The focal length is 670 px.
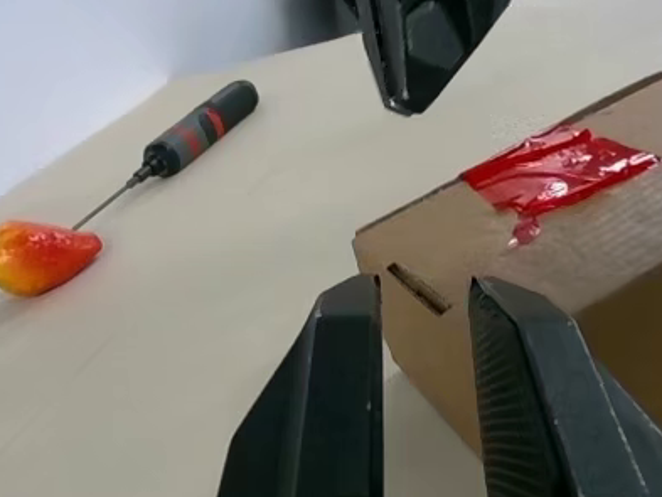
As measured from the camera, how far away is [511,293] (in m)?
0.09

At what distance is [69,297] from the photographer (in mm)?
442

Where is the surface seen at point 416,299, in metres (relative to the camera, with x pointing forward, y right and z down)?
(0.173, 0.023, 0.013)

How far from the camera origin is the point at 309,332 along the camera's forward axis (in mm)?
76

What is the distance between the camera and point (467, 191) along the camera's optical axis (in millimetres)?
212

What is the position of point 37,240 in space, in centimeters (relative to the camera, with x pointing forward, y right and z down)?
(44.2, -19.0, -0.6)

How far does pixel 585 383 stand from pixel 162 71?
890mm

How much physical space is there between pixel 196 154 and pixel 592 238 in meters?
0.46

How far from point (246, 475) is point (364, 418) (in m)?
0.01

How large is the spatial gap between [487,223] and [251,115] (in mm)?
508

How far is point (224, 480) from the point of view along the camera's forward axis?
64mm

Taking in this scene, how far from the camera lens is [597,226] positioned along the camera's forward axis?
0.540ft

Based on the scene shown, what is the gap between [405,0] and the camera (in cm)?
13.2

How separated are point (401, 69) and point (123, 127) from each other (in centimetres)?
72.7

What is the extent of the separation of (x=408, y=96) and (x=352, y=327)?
81 millimetres

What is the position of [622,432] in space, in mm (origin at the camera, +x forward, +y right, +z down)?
(62, 28, 18)

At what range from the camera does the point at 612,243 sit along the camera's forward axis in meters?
0.16

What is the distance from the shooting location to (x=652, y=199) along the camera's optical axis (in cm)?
16.6
